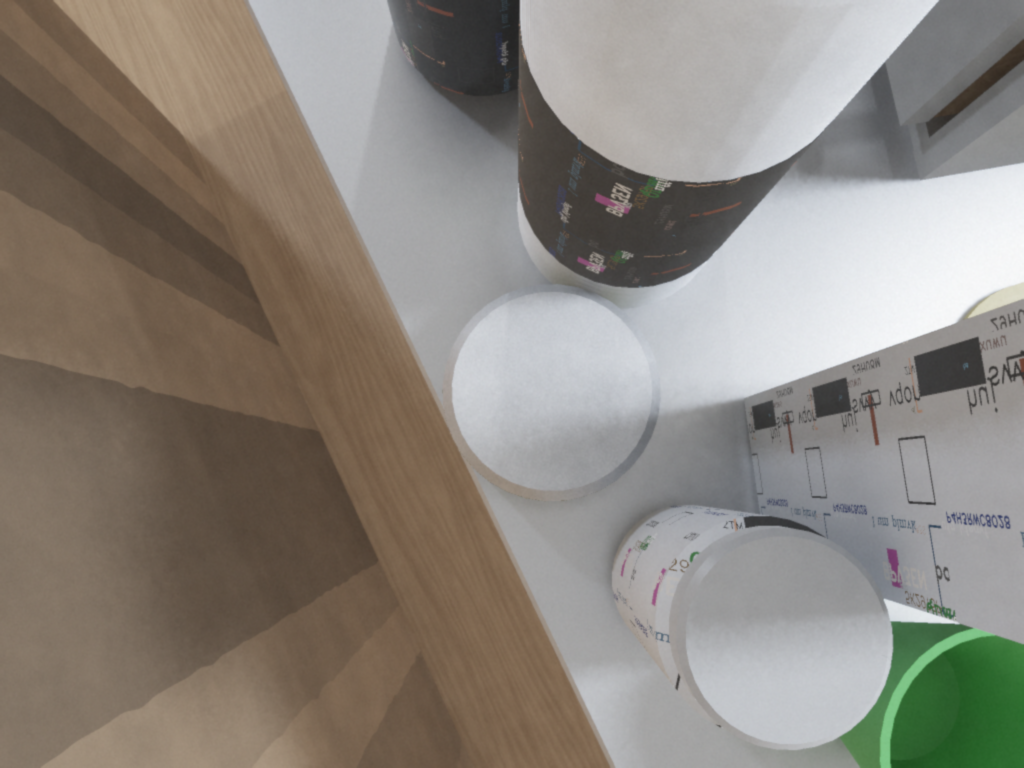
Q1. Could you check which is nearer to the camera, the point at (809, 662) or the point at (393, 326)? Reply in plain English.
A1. Between the point at (809, 662) and the point at (393, 326), the one closer to the camera is the point at (809, 662).

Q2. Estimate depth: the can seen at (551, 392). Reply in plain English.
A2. The can seen at (551, 392) has a depth from the camera of 32.2 cm.

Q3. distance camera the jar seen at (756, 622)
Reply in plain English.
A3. From the viewpoint of this photo, the jar seen at (756, 622) is 21.7 cm away.

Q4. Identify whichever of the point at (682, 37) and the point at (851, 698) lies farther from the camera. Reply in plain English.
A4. Between the point at (851, 698) and the point at (682, 37), the one that lies farther from the camera is the point at (851, 698).

